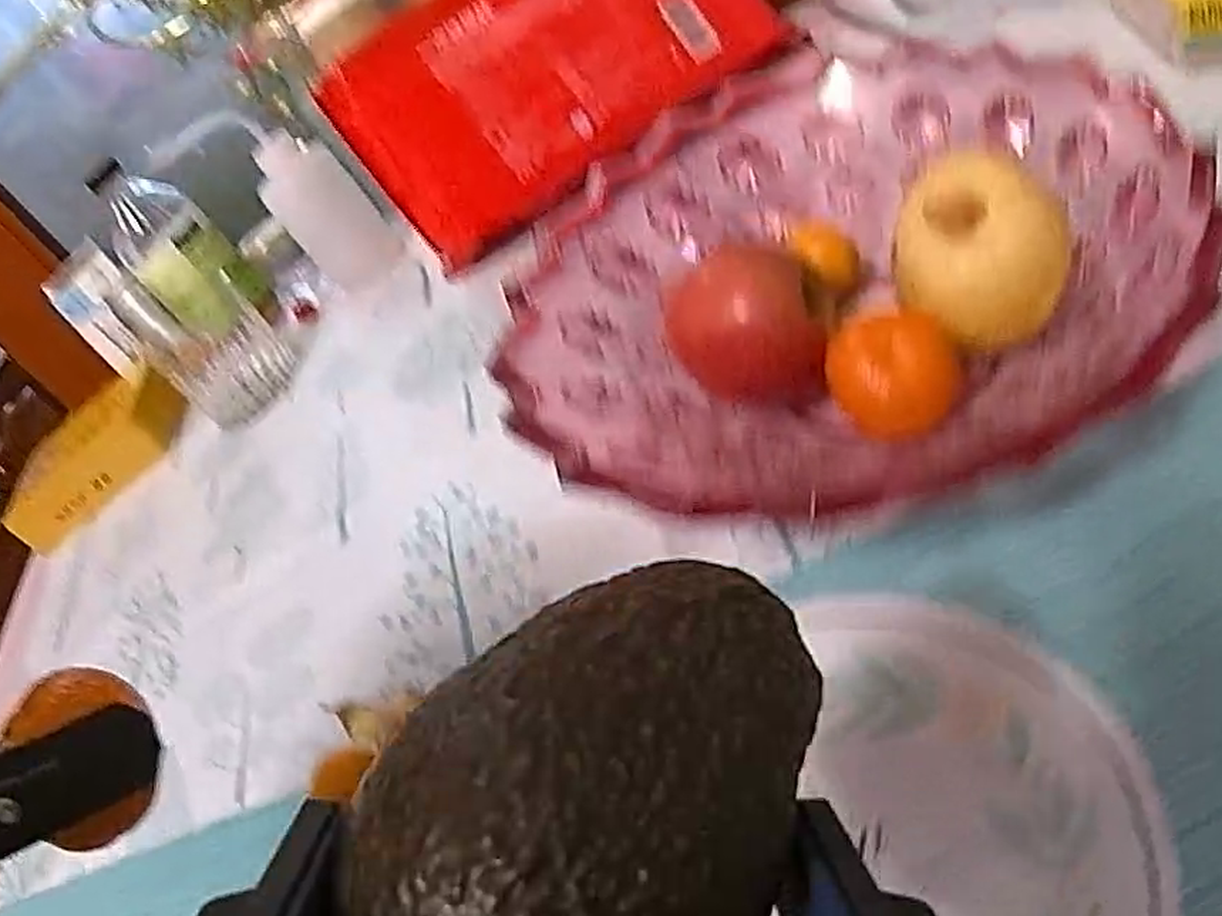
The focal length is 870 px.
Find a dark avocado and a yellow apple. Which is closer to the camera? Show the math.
Dark avocado: pixel (565, 849), depth ≈ 9.0 cm
Yellow apple: pixel (985, 246), depth ≈ 24.7 cm
Depths: 9.0 < 24.7
Closer: dark avocado
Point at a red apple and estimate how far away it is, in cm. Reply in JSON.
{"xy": [747, 329], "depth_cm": 28.8}
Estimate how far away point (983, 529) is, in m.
0.258
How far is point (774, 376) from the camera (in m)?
0.296
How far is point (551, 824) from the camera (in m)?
0.091
